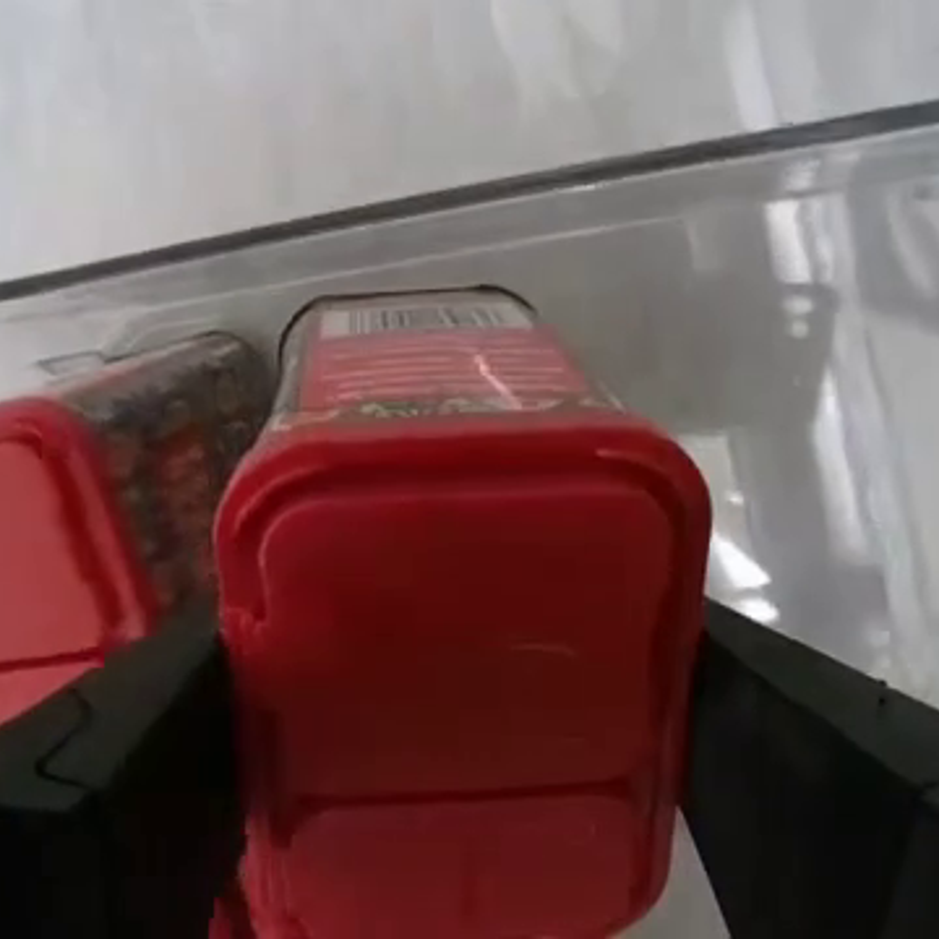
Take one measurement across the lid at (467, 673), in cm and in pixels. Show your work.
Actual span ≈ 4.5 cm
Edge pixels: (242, 676), (688, 672)
Span in the image = √((688 - 242)² + (676 - 672)²) = 446 px
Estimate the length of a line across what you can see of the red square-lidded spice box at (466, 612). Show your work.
Actual span ≈ 4.8 cm
Edge pixels: (220, 612), (702, 612)
Span in the image = 702 - 220 = 482 px
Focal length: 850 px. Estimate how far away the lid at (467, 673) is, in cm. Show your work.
Distance from the camera = focal length × actual span / span in the image = 850 × 4.5 / 446 = 8.6 cm
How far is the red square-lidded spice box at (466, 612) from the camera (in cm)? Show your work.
Distance from the camera = focal length × actual span / span in the image = 850 × 4.8 / 482 = 8.5 cm
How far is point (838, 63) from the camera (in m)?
0.158
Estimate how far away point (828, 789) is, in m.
0.068
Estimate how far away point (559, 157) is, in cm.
17.4
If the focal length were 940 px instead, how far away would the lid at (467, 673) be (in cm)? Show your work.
Distance from the camera = focal length × actual span / span in the image = 940 × 4.5 / 446 = 9.5 cm
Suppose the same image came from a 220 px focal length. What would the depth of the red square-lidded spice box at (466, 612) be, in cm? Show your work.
Distance from the camera = focal length × actual span / span in the image = 220 × 4.8 / 482 = 2.2 cm
